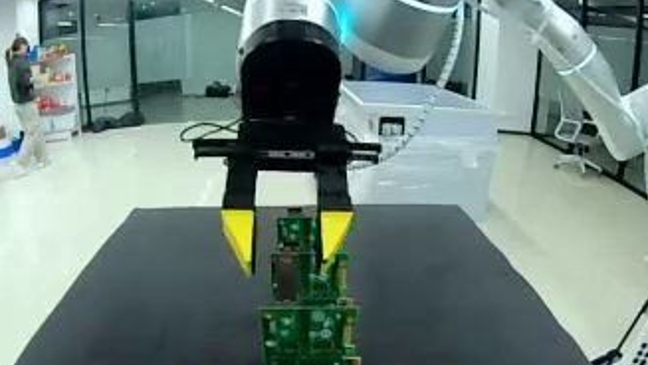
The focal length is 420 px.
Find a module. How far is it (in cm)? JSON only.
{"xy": [312, 320], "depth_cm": 27.5}
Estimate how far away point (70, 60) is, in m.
4.642
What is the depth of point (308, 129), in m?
0.320
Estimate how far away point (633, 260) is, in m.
2.420
